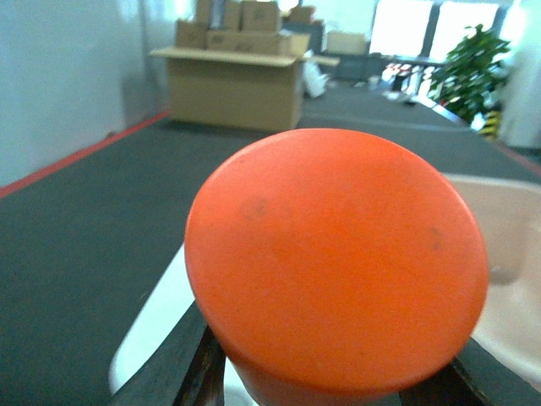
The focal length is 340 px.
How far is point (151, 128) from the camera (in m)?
1.17
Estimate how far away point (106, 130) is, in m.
1.04
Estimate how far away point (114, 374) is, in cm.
34.6
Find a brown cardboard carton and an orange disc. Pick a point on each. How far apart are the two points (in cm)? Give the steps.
Brown cardboard carton: at (259, 14), depth ≈ 110.8 cm
Orange disc: at (336, 266), depth ≈ 6.2 cm
Gap in the image plane ≈ 65.3 cm
Depth gap = 110.8 − 6.2 = 104.6 cm
Distance = √(gap in the image plane² + depth gap²) = √(65.3² + 104.6²) = 123.3 cm
